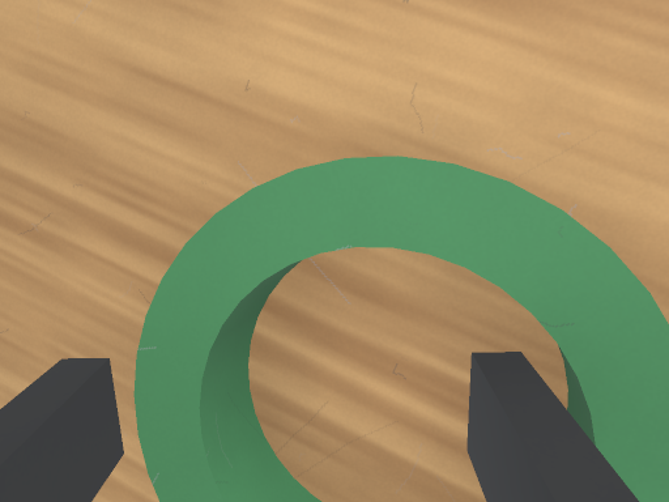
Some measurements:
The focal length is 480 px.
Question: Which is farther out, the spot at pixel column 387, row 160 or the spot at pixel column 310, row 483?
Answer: The spot at pixel column 310, row 483, by depth.

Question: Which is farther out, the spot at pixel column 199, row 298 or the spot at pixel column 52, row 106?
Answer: The spot at pixel column 52, row 106, by depth.

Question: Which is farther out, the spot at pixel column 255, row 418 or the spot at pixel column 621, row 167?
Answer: The spot at pixel column 255, row 418, by depth.

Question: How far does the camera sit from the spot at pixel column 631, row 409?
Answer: I'd estimate 8.0 cm.

